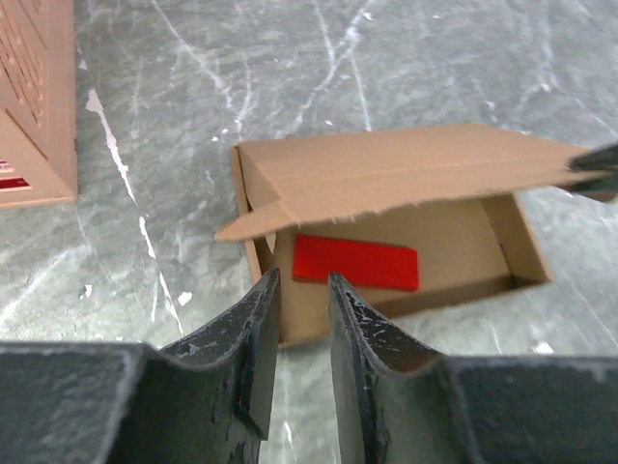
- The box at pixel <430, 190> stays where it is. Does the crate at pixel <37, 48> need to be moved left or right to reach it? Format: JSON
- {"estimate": "right"}
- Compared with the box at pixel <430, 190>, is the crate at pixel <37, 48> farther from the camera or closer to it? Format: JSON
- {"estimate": "farther"}
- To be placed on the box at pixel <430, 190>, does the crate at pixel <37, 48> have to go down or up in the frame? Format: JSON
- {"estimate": "down"}
